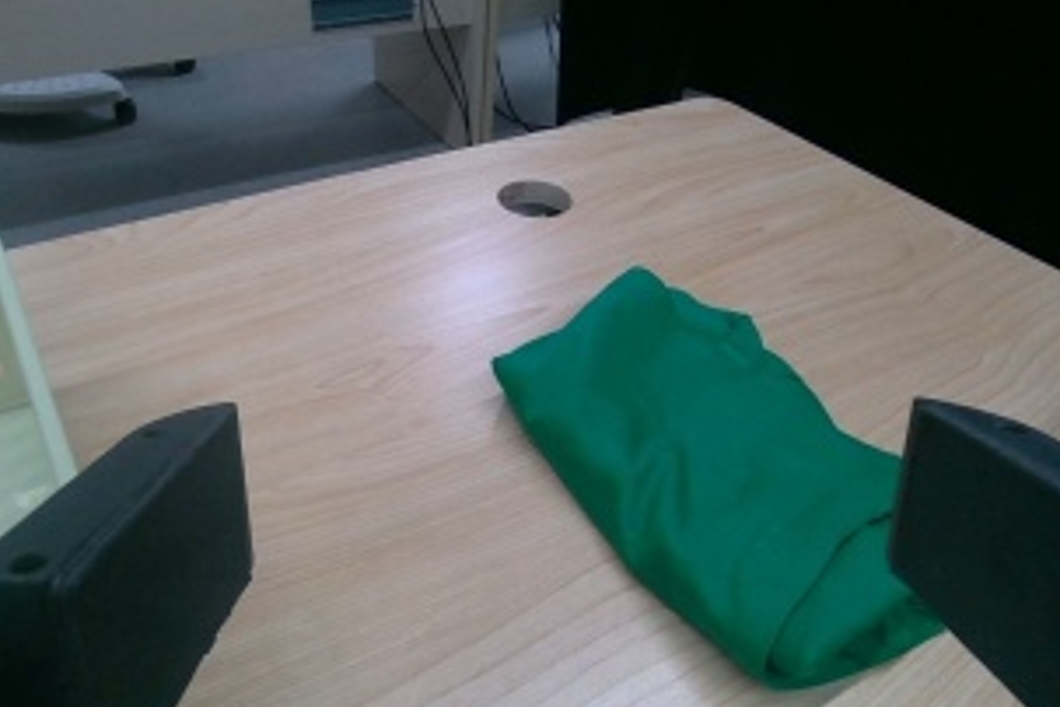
Input: How long does the green cloth measure from end to end? No need to be exact.
Output: About 18 centimetres.
